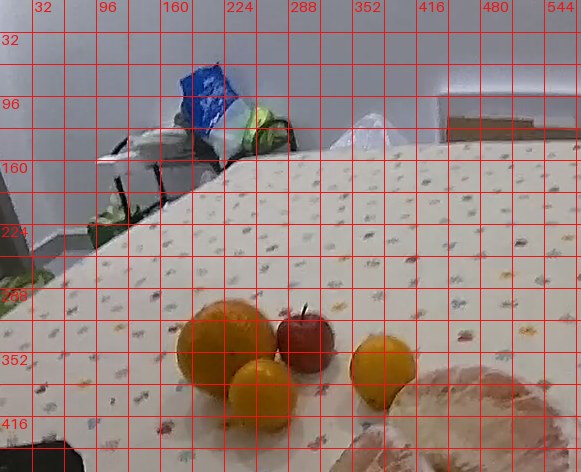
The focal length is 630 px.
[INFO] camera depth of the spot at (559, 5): 1449 millimetres.
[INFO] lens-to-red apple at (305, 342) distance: 244 millimetres.
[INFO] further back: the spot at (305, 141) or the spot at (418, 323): The spot at (305, 141).
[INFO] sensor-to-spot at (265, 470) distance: 201 millimetres.
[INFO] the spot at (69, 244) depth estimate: 2812 millimetres.
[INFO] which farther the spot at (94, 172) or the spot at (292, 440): The spot at (94, 172).
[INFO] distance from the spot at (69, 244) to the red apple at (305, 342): 2768 millimetres.
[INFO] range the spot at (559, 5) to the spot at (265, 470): 1582 millimetres.
